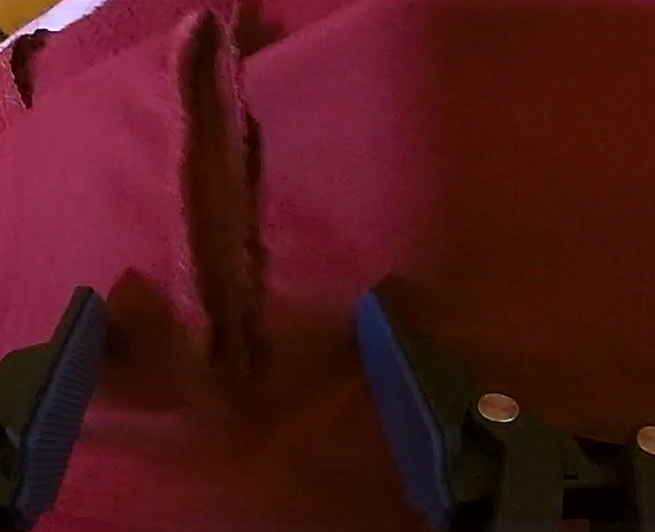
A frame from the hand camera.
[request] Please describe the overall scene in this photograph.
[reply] A reddish-pink cloth fills most of the view, with a raised fold running down its left half and a deep shadow across the right side. Two dark gripper fingers with blue pads reach in from the lower left and lower right. A small patch of white and yellow is visible in the upper left corner.
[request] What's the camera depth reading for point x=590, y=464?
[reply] Approximately 78 millimeters.
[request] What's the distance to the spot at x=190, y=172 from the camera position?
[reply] Roughly 134 millimeters from the viewpoint.
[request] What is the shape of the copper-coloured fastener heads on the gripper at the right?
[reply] The fastener heads are round.
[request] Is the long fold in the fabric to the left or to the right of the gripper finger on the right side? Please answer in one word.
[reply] Left
